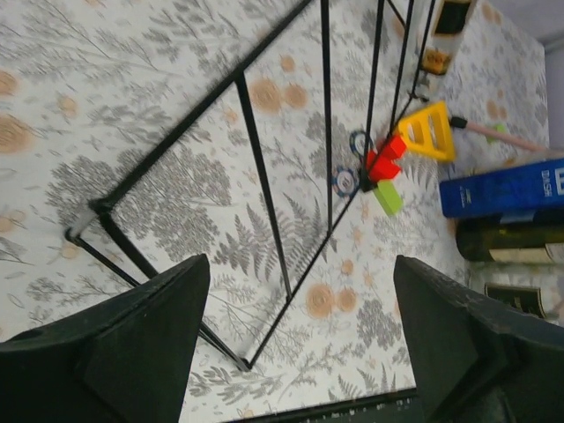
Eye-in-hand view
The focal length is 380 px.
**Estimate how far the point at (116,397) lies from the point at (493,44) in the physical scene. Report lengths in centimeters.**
~87 cm

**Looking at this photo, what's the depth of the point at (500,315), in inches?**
~3 in

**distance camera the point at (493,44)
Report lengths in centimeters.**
~72 cm

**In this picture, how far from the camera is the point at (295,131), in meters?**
~0.44 m

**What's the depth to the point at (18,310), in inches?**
~11 in

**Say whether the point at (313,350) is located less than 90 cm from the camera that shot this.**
Yep

